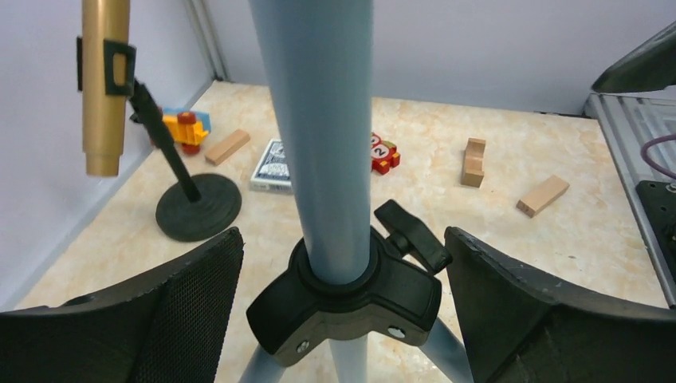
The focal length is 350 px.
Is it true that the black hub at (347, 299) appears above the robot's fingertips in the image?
No.

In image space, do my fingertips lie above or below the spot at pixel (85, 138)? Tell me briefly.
The fingertips appear below the spot at pixel (85, 138) in the image.

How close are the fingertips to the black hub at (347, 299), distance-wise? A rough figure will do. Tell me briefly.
Close to 0.05 m.

